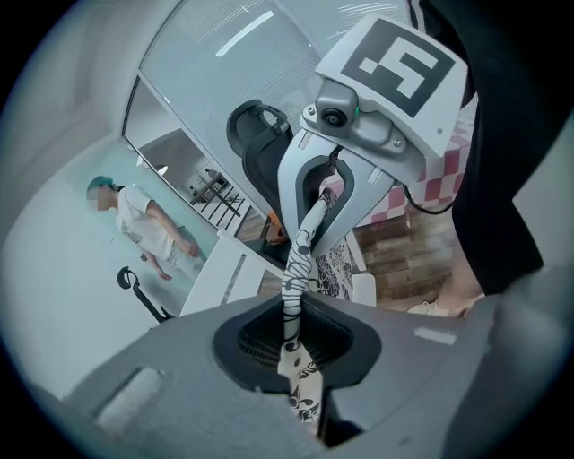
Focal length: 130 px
Input: What's the camera's distance to pixel column 295, row 211 in centimeters?
Output: about 12 cm
Input: What's the depth of pixel column 391, row 237 in this frame in centimeters?
Output: about 90 cm
Input: From the camera, how far is pixel column 384, row 223 in centimeters?
Output: about 100 cm
Input: How far off is pixel column 393, row 236 from whoever took this picture in centimeters?
Output: about 89 cm
Input: What's the camera's distance to pixel column 274, row 307 in centimeters?
Output: about 8 cm
